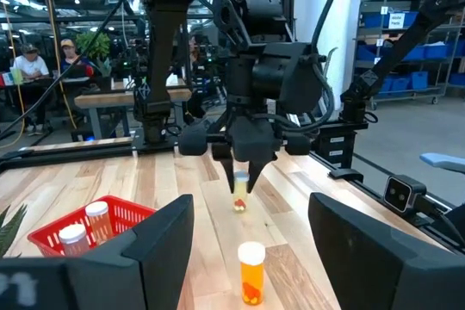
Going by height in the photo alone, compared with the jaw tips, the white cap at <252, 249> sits lower.
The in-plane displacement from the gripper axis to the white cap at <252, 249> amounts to 1.3 centimeters right and 12.3 centimeters down.
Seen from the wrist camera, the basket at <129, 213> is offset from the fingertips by 14.8 centimeters left.
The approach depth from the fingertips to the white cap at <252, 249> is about 13.1 centimeters.
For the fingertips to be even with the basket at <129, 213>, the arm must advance 23.8 centimeters.
